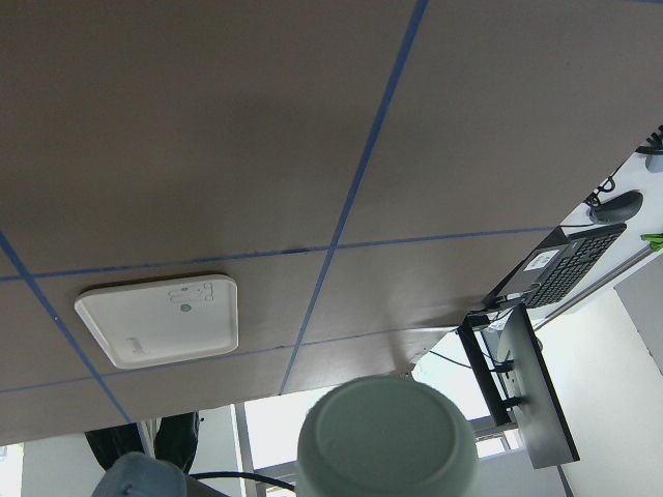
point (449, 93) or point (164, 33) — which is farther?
point (449, 93)

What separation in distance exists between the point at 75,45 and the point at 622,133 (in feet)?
2.03

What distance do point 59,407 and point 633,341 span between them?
7.226 ft

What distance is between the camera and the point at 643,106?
1.888ft

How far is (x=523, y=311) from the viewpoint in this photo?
1.02m

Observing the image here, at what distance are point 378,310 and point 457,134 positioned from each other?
1.609ft

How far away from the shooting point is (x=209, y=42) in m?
0.38

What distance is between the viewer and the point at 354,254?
2.424ft

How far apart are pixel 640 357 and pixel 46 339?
2262 millimetres

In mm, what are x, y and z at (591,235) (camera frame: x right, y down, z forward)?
(590, -34, 1093)

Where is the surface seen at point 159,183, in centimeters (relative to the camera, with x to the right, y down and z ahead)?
(-18.1, -7.0, 50.6)

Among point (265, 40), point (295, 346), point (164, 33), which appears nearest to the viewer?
point (164, 33)

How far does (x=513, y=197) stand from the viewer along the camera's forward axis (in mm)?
697

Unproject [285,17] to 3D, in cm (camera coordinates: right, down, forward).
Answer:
(-3.6, -18.3, 37.6)

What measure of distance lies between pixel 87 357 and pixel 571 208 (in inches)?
33.62

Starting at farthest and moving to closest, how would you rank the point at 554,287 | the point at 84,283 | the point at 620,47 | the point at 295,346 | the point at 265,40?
1. the point at 554,287
2. the point at 295,346
3. the point at 84,283
4. the point at 620,47
5. the point at 265,40

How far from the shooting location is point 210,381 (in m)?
1.11

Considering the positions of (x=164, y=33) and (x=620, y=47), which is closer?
(x=164, y=33)

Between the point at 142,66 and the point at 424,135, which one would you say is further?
the point at 424,135

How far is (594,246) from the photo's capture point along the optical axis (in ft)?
3.80

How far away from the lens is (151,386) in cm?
104.8

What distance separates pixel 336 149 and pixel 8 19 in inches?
11.89

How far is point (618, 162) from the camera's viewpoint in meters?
0.68
